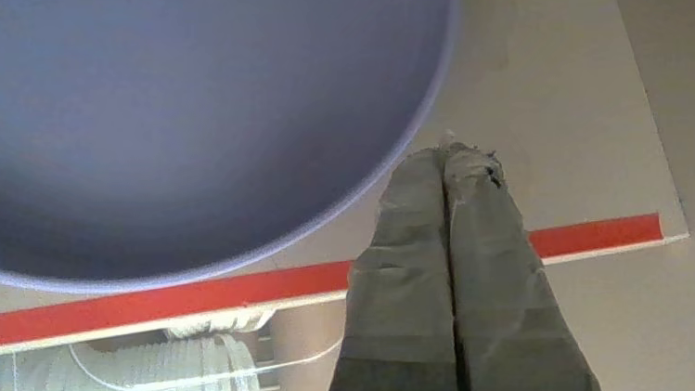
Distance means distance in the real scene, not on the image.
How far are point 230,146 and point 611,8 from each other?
152mm

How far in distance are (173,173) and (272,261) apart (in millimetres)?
42

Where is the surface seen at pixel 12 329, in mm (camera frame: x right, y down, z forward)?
(-97, 39, 179)

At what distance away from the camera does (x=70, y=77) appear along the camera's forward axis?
7.94 inches

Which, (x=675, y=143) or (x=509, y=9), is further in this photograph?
(x=509, y=9)

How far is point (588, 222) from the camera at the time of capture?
0.649 feet

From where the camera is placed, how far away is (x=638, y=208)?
20.1 centimetres

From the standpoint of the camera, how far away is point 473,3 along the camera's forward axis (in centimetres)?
22.4

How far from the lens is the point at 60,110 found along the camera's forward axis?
0.648ft

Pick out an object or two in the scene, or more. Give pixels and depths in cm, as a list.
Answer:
- lavender dish (102, 54): 20.6 cm
- cabinet shelf (76, 314): 18.2 cm

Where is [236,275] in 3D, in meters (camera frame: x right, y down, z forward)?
(-0.034, 0.025, 0.187)

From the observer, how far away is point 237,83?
0.205 m

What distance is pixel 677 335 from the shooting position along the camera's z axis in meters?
0.202

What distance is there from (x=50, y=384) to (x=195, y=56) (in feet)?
0.804

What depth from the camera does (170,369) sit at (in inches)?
14.70

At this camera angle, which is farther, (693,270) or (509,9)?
(509,9)

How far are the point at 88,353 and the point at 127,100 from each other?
8.75 inches
